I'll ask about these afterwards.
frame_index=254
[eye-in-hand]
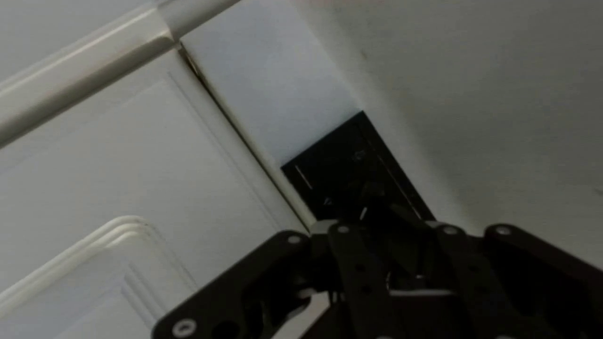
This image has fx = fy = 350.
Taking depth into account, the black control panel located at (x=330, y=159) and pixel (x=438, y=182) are six centimetres apart.
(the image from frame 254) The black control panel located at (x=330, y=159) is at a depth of seventeen centimetres.
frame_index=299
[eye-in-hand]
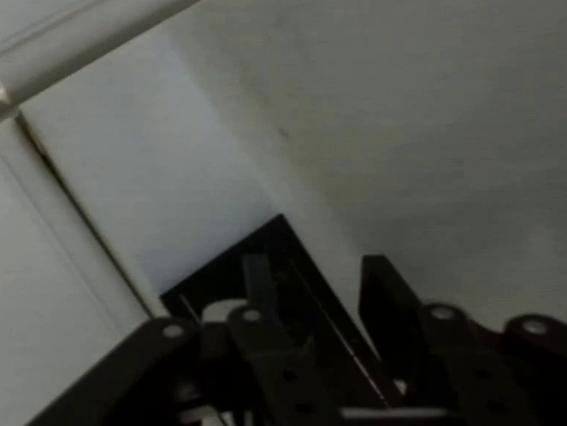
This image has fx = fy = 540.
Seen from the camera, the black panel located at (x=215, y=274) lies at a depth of eighteen centimetres.
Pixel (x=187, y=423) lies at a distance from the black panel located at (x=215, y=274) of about seven centimetres.
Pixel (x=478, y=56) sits thirteen centimetres from the camera.
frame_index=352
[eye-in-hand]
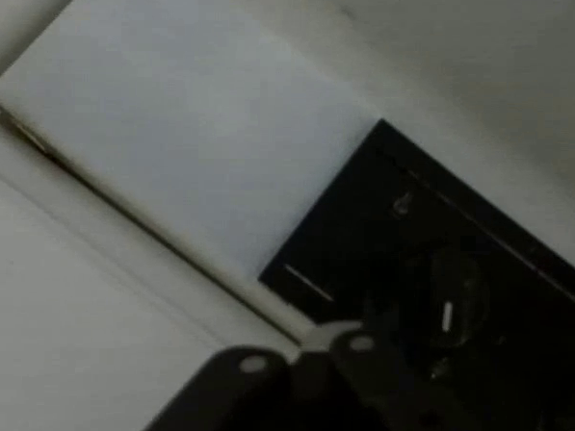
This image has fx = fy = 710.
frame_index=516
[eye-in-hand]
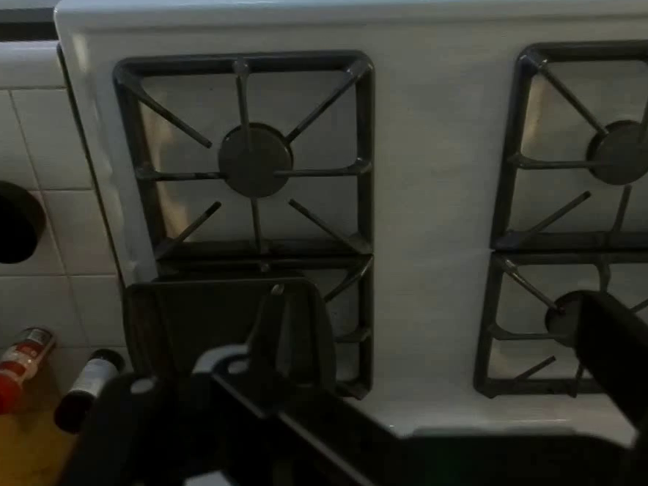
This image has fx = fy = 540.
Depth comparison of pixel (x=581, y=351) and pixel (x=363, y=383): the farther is pixel (x=363, y=383).
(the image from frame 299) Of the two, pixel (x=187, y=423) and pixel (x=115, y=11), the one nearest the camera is pixel (x=187, y=423).
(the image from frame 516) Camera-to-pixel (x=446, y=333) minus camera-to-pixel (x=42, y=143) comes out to fourteen centimetres.
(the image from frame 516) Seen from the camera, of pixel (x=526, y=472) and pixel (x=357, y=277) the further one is pixel (x=357, y=277).
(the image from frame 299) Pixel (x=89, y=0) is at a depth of nineteen centimetres.
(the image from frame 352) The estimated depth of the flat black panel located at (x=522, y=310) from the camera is seventeen centimetres.
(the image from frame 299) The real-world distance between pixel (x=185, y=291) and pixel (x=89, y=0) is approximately eleven centimetres.
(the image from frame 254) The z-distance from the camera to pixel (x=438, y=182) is seventeen centimetres.
